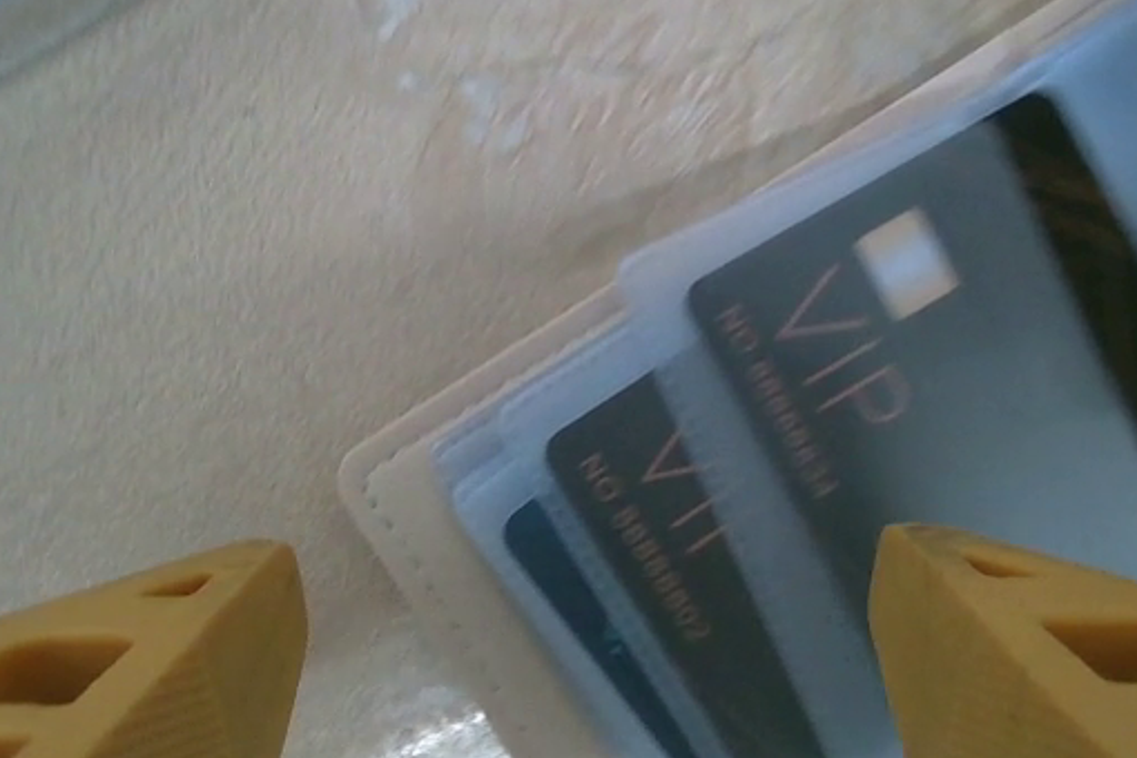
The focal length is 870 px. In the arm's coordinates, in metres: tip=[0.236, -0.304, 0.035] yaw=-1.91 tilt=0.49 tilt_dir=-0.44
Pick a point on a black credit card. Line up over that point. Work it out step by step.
Black credit card: at (529, 536)
Where the gripper would land: (573, 530)
Offset right in the picture ≈ -0.005 m
Offset up in the picture ≈ -0.001 m
Picture right, in the arm's axes = (cos(yaw), sin(yaw)) = (cos(-1.91), sin(-1.91)) = (-0.333, -0.943)
Picture up, in the arm's axes = (-sin(yaw), cos(yaw)) = (0.943, -0.333)
Move = offset right × picture right + offset up × picture up = -0.005 × (-0.333, -0.943) + (-0.001) × (0.943, -0.333) = (0.001, 0.005) m
New position = tip + move = (0.236, -0.304) + (0.001, 0.005) = (0.237, -0.299) m
Length of the move = √(0.001² + 0.005²) = 0.005 m
Lined up to begin with (within 0.02 m)? 0.005 < 0.02, so yes
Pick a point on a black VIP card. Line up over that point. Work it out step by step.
Black VIP card: at (623, 469)
Where the gripper would land: (573, 530)
Offset right in the picture ≈ 0.006 m
Offset up in the picture ≈ 0.007 m
Picture right, in the arm's axes = (cos(yaw), sin(yaw)) = (cos(-1.91), sin(-1.91)) = (-0.333, -0.943)
Picture up, in the arm's axes = (-sin(yaw), cos(yaw)) = (0.943, -0.333)
Move = offset right × picture right + offset up × picture up = 0.006 × (-0.333, -0.943) + 0.007 × (0.943, -0.333) = (0.005, -0.008) m
New position = tip + move = (0.236, -0.304) + (0.005, -0.008) = (0.241, -0.312) m
Length of the move = √(0.005² + (-0.008)²) = 0.009 m
Lined up to begin with (within 0.02 m)? 0.009 < 0.02, so yes
